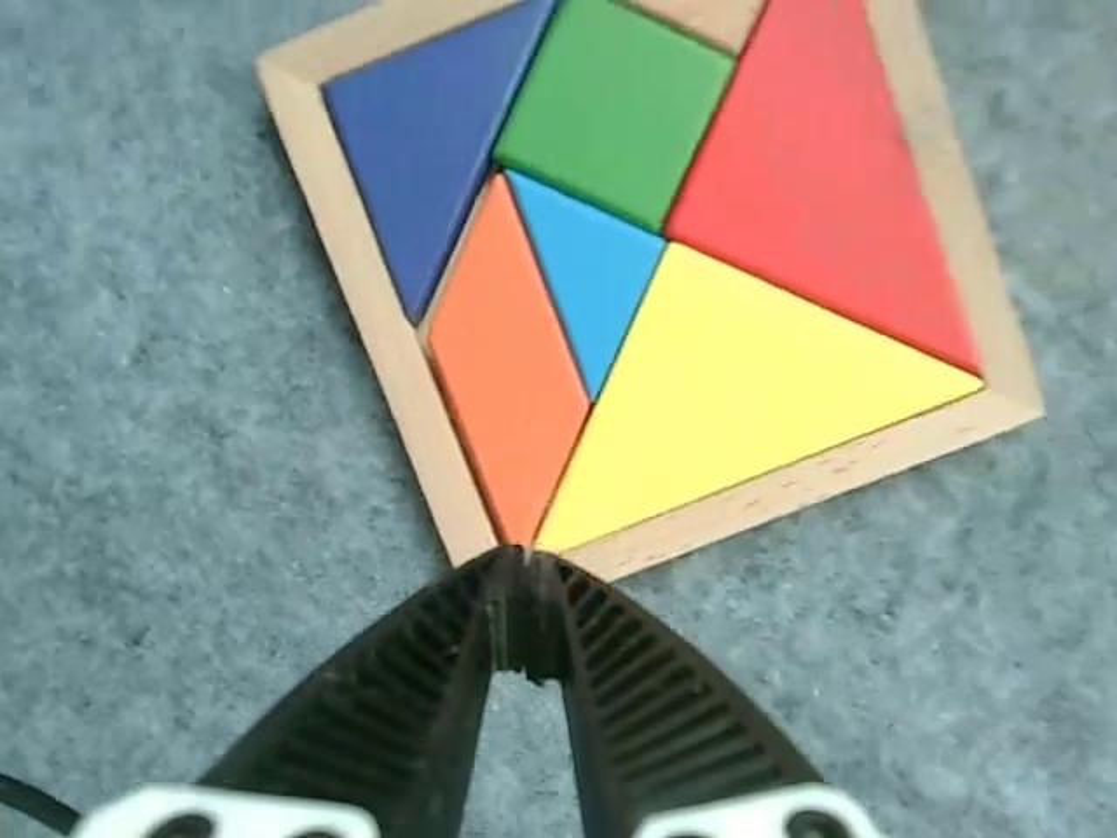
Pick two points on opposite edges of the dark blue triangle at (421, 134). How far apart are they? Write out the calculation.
Actual size ≈ 3.4 cm
Endpoints: (326, 96), (490, 163)
Size in pixels = sqrt((490 - 326)^2 + (163 - 96)^2) = 177 px
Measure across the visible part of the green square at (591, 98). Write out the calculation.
Actual size ≈ 3.5 cm
Endpoints: (529, 71), (697, 146)
Size in pixels = sqrt((697 - 529)^2 + (146 - 71)^2) = 184 px
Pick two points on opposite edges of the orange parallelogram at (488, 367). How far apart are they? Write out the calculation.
Actual size ≈ 2.6 cm
Endpoints: (441, 385), (566, 339)
Size in pixels = sqrt((566 - 441)^2 + (385 - 339)^2) = 133 px
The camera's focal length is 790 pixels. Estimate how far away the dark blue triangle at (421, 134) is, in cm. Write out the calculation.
Distance = focal length * actual size / size in pixels = 790 * 3.4 / 177 = 15.2 cm
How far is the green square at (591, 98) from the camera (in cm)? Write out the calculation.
Distance = focal length * actual size / size in pixels = 790 * 3.5 / 184 = 15.0 cm
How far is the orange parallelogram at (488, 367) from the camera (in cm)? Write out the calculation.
Distance = focal length * actual size / size in pixels = 790 * 2.6 / 133 = 15.4 cm
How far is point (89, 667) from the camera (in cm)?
16.8
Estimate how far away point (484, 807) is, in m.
0.170
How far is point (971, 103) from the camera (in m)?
0.159
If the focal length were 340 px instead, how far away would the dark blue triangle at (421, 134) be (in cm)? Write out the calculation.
Distance = focal length * actual size / size in pixels = 340 * 3.4 / 177 = 6.5 cm
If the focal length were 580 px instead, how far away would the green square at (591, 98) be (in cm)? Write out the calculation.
Distance = focal length * actual size / size in pixels = 580 * 3.5 / 184 = 11.0 cm
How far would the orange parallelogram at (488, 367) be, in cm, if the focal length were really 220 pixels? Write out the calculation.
Distance = focal length * actual size / size in pixels = 220 * 2.6 / 133 = 4.3 cm
